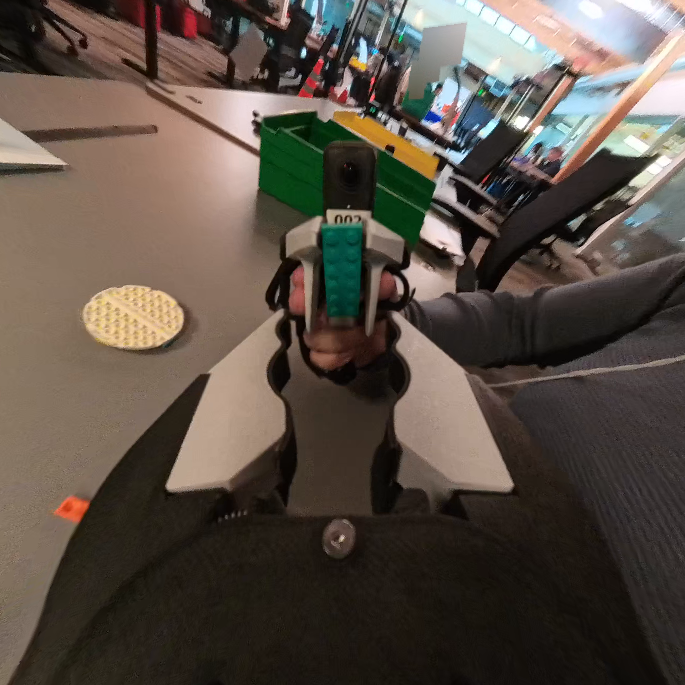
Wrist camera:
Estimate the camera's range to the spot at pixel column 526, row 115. 490.3 cm
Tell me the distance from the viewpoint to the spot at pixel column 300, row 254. 14.3 cm
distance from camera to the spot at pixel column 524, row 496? 6.0 cm
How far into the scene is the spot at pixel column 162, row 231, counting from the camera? 32.4 cm
